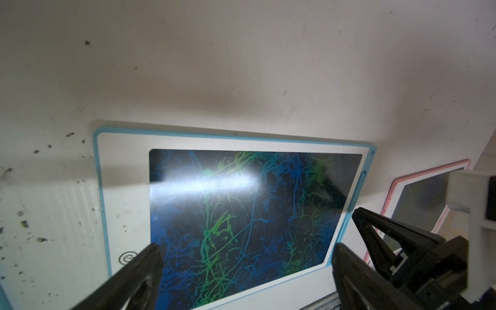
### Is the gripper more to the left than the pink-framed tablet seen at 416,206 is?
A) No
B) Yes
B)

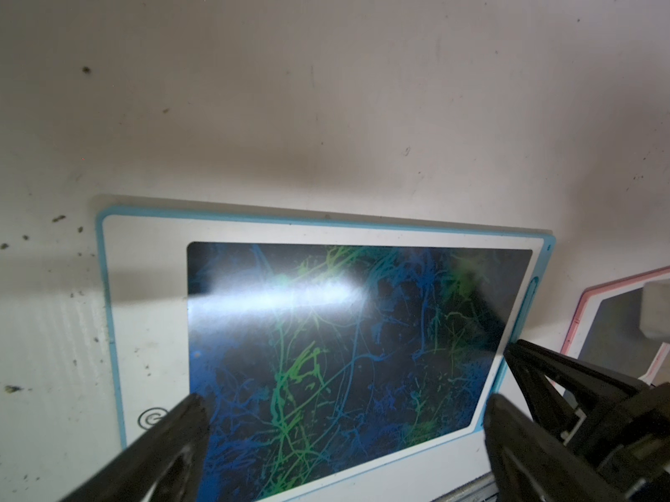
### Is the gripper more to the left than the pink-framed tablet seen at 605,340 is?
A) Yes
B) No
A)

